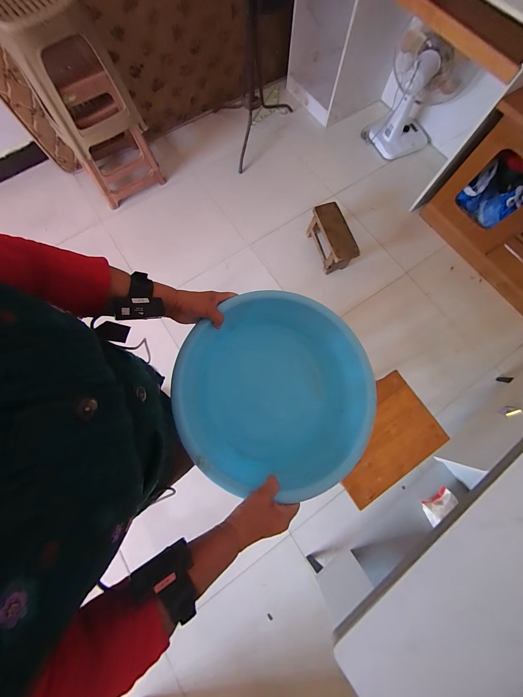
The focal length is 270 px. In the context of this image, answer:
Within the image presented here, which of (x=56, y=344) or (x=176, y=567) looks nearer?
(x=56, y=344)

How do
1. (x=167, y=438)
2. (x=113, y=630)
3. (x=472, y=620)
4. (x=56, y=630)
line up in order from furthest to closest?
1. (x=472, y=620)
2. (x=167, y=438)
3. (x=113, y=630)
4. (x=56, y=630)

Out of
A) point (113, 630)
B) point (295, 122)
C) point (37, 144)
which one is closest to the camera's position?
point (113, 630)

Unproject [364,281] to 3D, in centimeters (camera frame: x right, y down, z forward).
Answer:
(51.5, -35.7, 136.3)

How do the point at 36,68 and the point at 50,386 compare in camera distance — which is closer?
the point at 50,386

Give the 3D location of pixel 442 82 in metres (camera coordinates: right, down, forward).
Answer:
(0.870, -1.292, 1.215)

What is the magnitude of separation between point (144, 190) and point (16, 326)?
1529 mm

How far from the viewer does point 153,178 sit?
132.4 cm

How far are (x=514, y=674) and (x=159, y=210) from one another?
205.5cm

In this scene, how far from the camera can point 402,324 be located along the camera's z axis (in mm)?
1300

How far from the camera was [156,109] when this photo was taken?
4.321 ft

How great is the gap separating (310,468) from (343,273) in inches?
42.97

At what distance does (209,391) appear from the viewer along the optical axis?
67.6 centimetres

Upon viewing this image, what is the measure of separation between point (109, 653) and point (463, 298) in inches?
66.41

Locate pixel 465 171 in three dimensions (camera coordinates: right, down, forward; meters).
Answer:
(0.902, -0.802, 1.171)

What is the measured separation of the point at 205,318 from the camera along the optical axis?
1.620ft

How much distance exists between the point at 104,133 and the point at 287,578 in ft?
6.250

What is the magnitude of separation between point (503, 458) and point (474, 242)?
985mm

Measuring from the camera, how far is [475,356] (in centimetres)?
135.7

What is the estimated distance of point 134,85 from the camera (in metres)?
1.192

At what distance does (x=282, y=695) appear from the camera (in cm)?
115.6

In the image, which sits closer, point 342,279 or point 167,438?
point 167,438

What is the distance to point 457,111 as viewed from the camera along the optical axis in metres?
1.302
